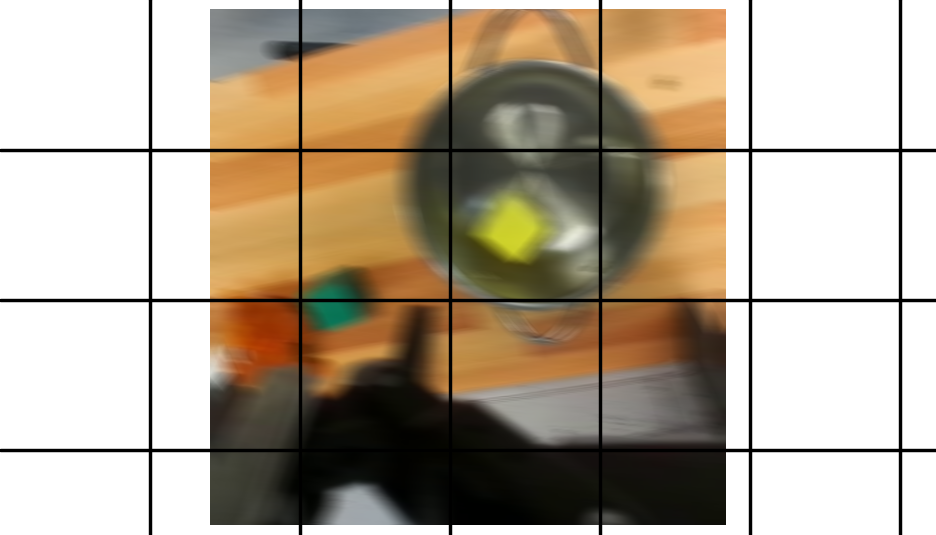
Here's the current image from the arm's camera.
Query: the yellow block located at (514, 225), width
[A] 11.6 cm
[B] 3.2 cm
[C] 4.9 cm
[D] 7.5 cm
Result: [B] 3.2 cm
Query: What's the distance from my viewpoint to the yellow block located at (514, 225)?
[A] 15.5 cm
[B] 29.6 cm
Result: [B] 29.6 cm
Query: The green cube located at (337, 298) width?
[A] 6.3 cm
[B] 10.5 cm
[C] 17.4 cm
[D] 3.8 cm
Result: [D] 3.8 cm
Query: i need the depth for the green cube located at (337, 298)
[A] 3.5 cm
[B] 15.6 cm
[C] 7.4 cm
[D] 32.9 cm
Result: [D] 32.9 cm
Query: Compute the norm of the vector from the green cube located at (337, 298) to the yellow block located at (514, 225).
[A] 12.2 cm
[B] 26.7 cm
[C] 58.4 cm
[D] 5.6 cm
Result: [A] 12.2 cm
